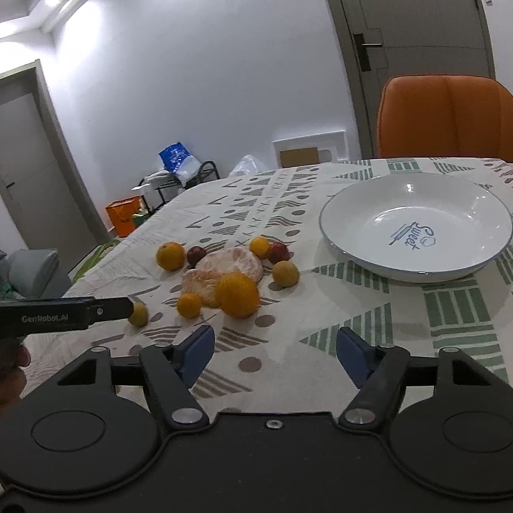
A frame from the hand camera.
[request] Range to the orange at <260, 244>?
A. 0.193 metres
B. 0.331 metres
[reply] B.
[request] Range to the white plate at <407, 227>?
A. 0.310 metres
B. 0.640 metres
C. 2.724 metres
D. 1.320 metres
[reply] A.
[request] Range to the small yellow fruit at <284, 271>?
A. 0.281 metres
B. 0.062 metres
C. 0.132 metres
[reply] A.
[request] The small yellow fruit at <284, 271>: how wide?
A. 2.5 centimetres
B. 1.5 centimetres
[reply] A.
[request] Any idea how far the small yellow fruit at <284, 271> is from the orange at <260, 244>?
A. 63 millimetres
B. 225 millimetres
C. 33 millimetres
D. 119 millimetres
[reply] A.
